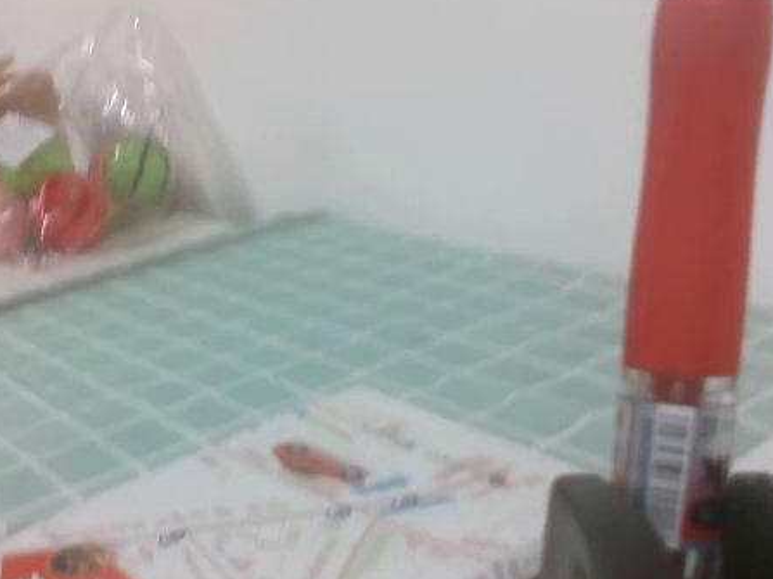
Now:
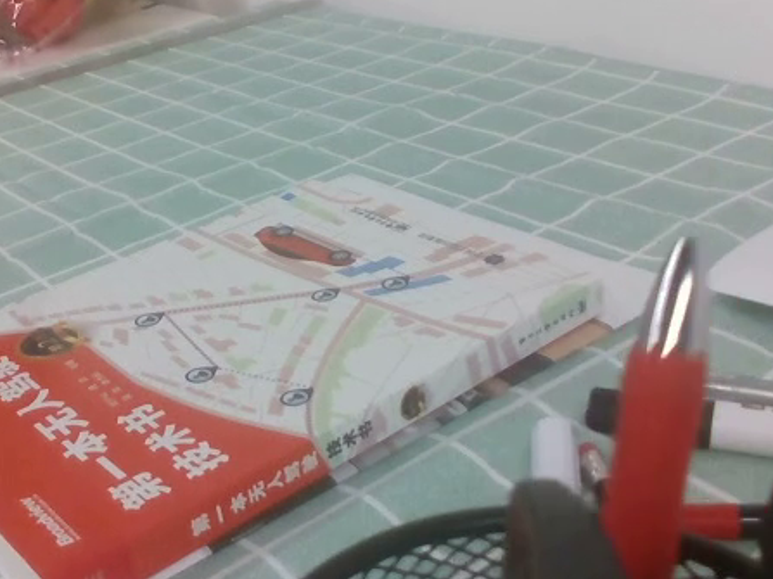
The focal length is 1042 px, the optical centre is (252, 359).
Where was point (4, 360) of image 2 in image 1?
[34, 577]
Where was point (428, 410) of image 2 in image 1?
out of view
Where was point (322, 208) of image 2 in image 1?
[334, 423]
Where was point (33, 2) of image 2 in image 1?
[61, 215]
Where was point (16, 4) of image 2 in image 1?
[45, 216]
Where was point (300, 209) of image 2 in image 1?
[313, 426]
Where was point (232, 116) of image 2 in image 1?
[247, 325]
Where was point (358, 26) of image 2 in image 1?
[363, 238]
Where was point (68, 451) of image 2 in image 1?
out of view
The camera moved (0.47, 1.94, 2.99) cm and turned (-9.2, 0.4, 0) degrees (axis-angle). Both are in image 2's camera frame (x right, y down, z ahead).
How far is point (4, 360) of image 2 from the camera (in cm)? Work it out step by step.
Same point in image 1: (34, 577)
Lens distortion: small
Without the rotation = (34, 577) rotated by (9.2, -0.4, 0) degrees = (31, 407)
Shift in y = 407 - 360 = 47 px
Pixels from centre = 407 - 359 = 48 px
Depth = (focal length * move down - pixels from centre * move ahead) / shift = (1042 * 1.94 - 48 * 2.99) / 47 = (2021.48 - 143.52) / 47 = 1877.96 / 47 = 40.0 cm
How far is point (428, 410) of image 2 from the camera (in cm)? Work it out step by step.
Same point in image 1: out of view, so can't triangulate
Depth by eye ~ 36.4 cm
